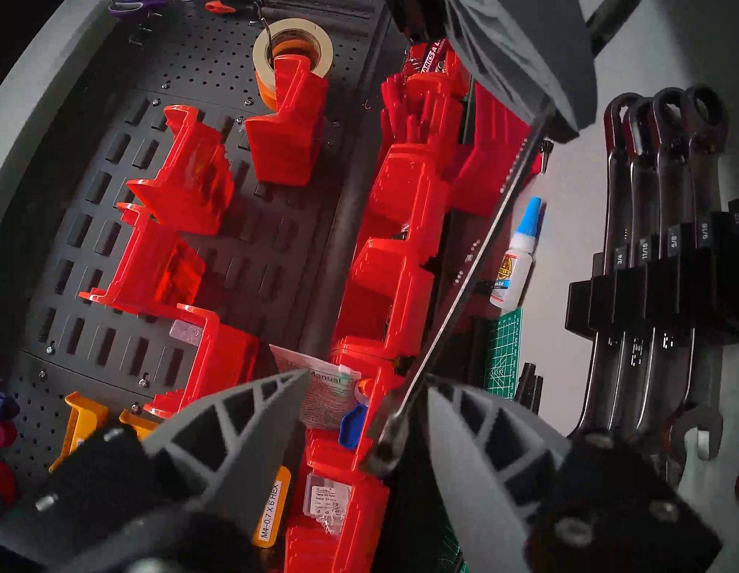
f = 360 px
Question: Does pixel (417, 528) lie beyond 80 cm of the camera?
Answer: Nope

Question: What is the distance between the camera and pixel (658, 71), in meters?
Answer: About 0.199 m

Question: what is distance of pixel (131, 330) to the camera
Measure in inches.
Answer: About 17.6 in

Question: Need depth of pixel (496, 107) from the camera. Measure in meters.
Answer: About 0.373 m

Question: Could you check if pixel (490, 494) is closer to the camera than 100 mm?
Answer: Yep

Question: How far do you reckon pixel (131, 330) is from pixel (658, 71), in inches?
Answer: About 24.1 in

